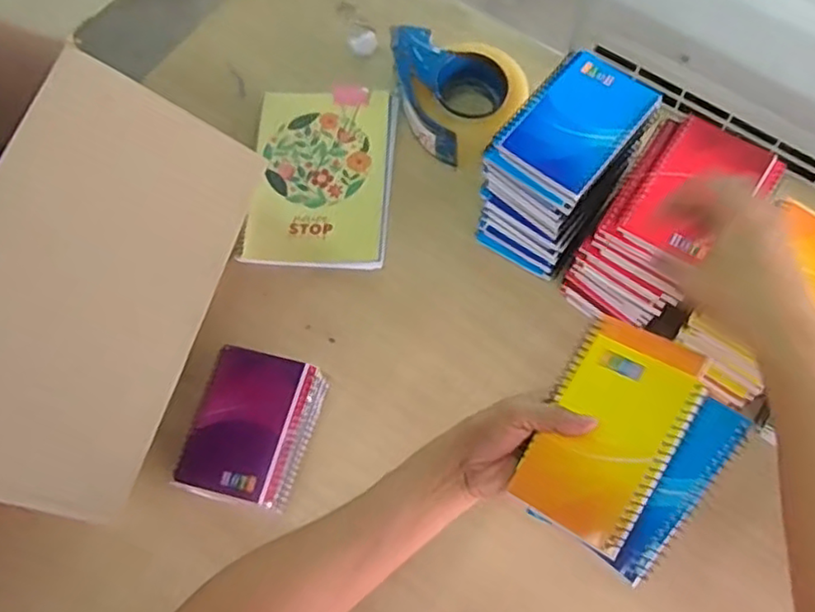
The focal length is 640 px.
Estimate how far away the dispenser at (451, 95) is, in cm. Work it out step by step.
Endpoints: (458, 44), (458, 166)
True size: about 13.4 cm
Size in pixels = 166 - 44 = 122 px
Distance from the camera = focal length * true size / size in pixels = 640 * 13.4 / 122 = 70.3 cm
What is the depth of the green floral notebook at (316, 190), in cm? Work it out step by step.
Endpoints: (316, 92), (316, 268)
True size: about 18.9 cm
Size in pixels = 268 - 92 = 176 px
Distance from the camera = focal length * true size / size in pixels = 640 * 18.9 / 176 = 68.7 cm
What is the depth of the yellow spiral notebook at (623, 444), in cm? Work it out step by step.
Endpoints: (660, 337), (557, 525)
True size: about 14.5 cm
Size in pixels = sqrt((660 - 557)^2 + (525 - 337)^2) = 214 px
Distance from the camera = focal length * true size / size in pixels = 640 * 14.5 / 214 = 43.4 cm
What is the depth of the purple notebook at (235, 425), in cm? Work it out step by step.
Endpoints: (272, 355), (217, 495)
True size: about 13.2 cm
Size in pixels = sqrt((272 - 217)^2 + (495 - 355)^2) = 150 px
Distance from the camera = focal length * true size / size in pixels = 640 * 13.2 / 150 = 56.3 cm
